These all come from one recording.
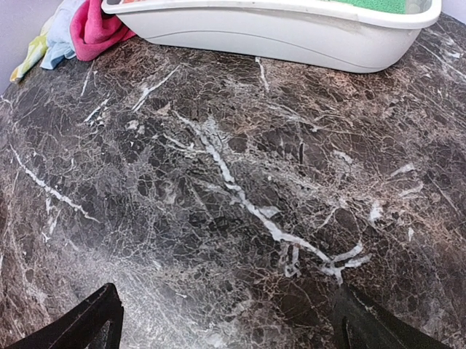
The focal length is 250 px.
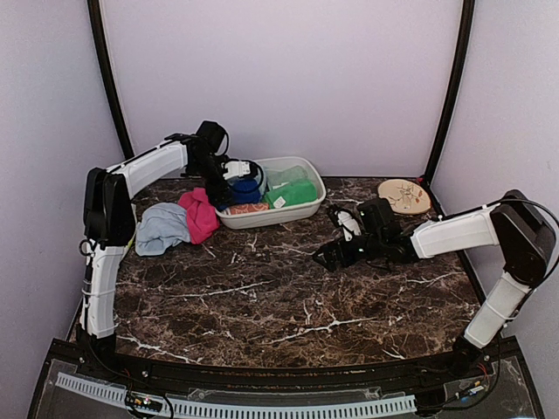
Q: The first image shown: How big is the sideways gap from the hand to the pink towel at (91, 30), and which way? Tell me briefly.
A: Roughly 177mm to the left for the pink towel at (91, 30).
